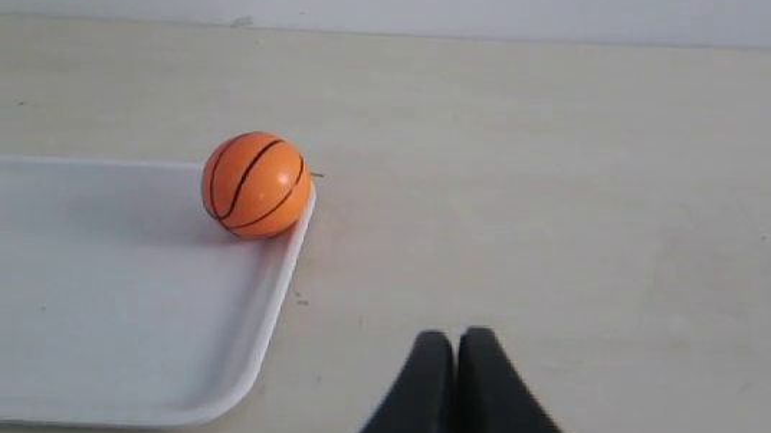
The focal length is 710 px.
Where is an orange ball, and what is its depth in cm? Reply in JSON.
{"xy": [256, 184], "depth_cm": 38.3}
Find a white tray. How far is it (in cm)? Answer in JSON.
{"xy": [128, 409], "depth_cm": 32.0}
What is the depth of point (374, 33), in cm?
67.5
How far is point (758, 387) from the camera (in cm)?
34.4
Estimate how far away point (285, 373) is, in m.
0.341
